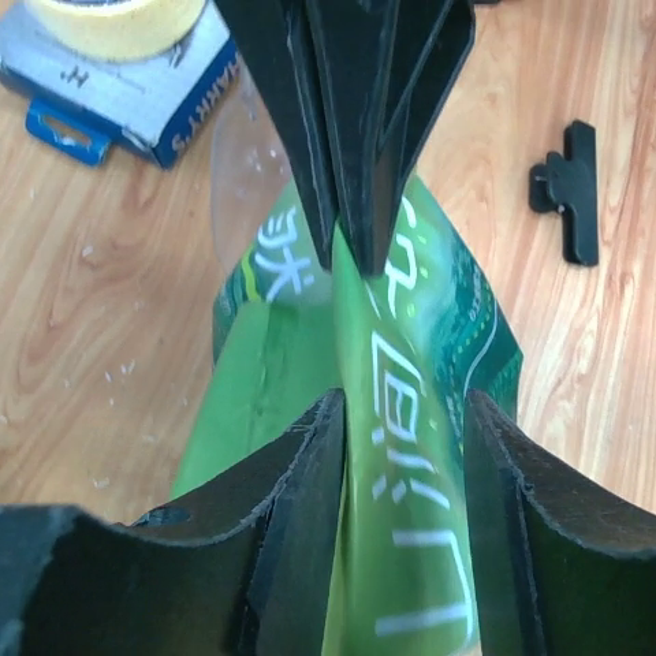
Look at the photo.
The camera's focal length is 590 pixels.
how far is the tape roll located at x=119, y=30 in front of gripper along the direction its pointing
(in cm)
24.1
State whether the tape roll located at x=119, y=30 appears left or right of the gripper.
left
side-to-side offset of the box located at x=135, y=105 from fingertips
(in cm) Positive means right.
-15.3
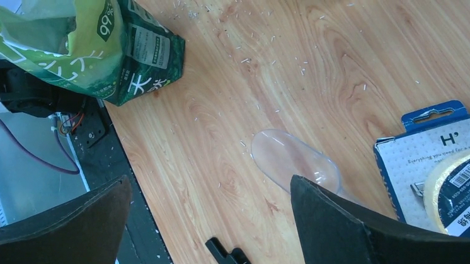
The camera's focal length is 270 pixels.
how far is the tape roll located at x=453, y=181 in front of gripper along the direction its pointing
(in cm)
4.0
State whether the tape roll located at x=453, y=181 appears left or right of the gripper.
right
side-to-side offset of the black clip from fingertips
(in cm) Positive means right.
+4.0
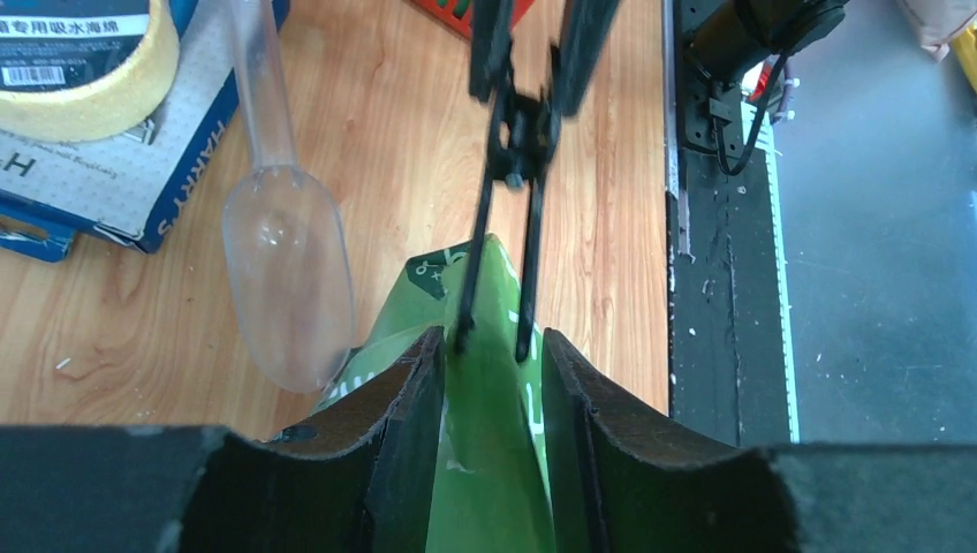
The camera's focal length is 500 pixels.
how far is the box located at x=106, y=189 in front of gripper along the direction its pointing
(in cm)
10.6
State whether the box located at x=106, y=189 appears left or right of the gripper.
left
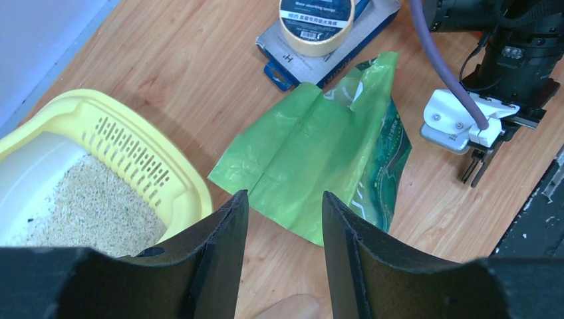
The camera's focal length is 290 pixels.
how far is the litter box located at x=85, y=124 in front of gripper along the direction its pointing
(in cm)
18.2
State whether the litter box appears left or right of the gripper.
left
